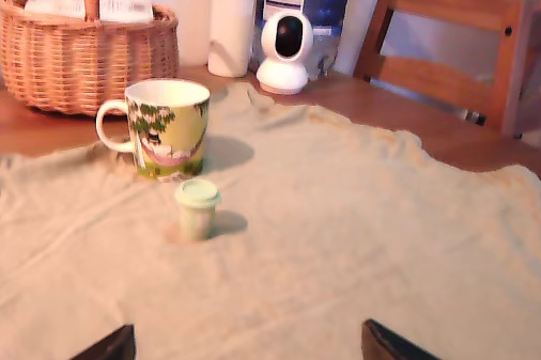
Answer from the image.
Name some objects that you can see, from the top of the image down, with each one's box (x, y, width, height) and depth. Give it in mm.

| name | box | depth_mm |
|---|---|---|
| white security camera | [257, 11, 56, 84] | 737 |
| patterned mug | [96, 79, 114, 103] | 438 |
| small pale green cup | [175, 178, 46, 63] | 369 |

